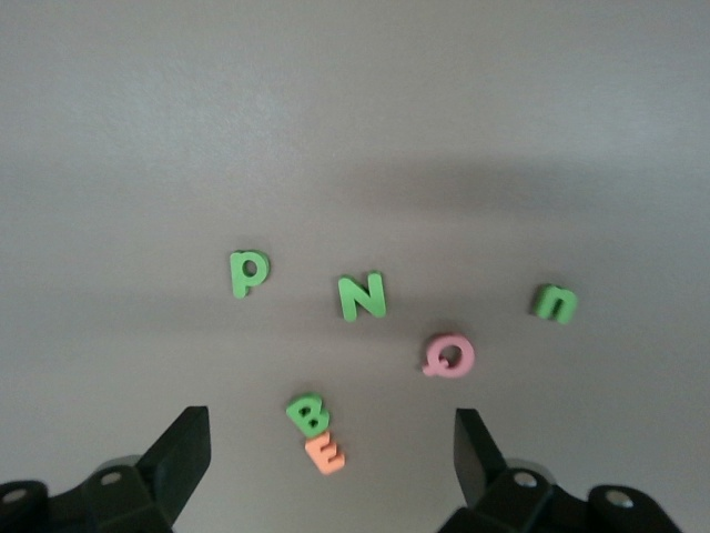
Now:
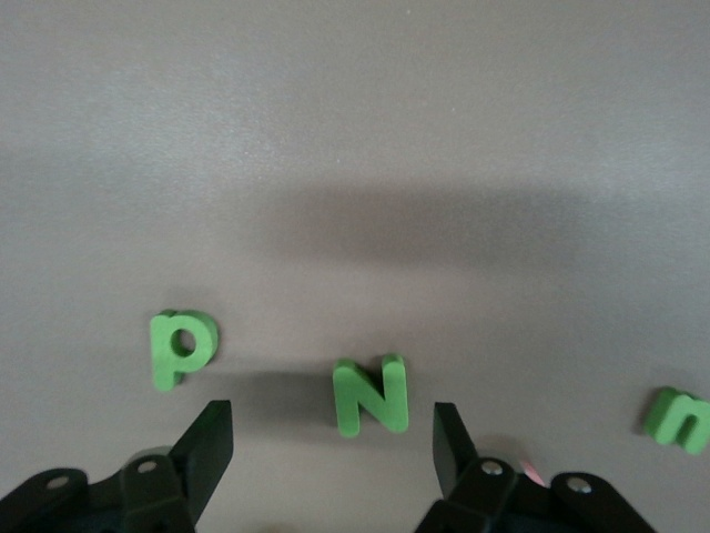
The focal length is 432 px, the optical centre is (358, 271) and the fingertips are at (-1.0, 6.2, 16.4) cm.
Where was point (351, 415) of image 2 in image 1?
[350, 307]
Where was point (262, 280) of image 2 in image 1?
[294, 229]
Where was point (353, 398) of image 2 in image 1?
[351, 297]
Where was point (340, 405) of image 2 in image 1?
[344, 302]
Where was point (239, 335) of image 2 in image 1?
[281, 263]
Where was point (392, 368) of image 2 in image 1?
[373, 277]
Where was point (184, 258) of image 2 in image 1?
[246, 218]
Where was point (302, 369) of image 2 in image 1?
[320, 281]
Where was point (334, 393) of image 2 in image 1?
[340, 295]
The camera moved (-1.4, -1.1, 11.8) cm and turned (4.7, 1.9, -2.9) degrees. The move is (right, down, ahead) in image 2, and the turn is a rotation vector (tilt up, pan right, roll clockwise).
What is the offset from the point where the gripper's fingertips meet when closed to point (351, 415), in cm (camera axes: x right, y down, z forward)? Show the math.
In image 1: (350, 307)
Lens distortion: small
With the camera's turn undone = (350, 307) rotated by (-4.7, -1.9, 2.9) degrees = (333, 342)
Parallax in y = 342 − 415 = -73 px
Pixels from centre = 342 − 271 = 71 px
Depth = (focal length × move down − pixels from centre × move ahead) / parallax = (432 × (-1.1) − 71 × 11.8) / (-73) = (-475.2 − 837.8) / (-73) = -1313 / (-73) = 18.0 cm
Right of the camera = (x − centre x) × depth / focal length = (351 − 358) × 18.0 / 432 = -0.3 cm
Down from the camera = (y − centre y) × depth / focal length = (415 − 271) × 18.0 / 432 = 6.0 cm
From the fingertips = (right, down, depth) − fingertips = (-0.3, 6.0, 18.0) − (-1.0, 6.2, 16.4) = (0.7, -0.2, 1.6) cm
If I closed now, would that point be between the fingertips? maybe
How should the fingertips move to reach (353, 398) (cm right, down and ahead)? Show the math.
In image 1: (351, 297)
Lens distortion: small
With the camera's turn undone = (351, 297) rotated by (-4.7, -1.9, 2.9) degrees = (334, 332)
Parallax in y = 332 − 398 = -66 px
Pixels from centre = 332 − 271 = 61 px
Depth = (focal length × move down − pixels from centre × move ahead) / parallax = (432 × (-1.1) − 61 × 11.8) / (-66) = (-475.2 − 719.8) / (-66) = -1195 / (-66) = 18.1 cm
Right of the camera = (x − centre x) × depth / focal length = (353 − 358) × 18.1 / 432 = -0.2 cm
Down from the camera = (y − centre y) × depth / focal length = (398 − 271) × 18.1 / 432 = 5.3 cm
From the fingertips = (right, down, depth) − fingertips = (-0.2, 5.3, 18.1) − (-1.0, 6.2, 16.4) = (0.8, -0.9, 1.7) cm
If I closed now, would that point be between the fingertips? no
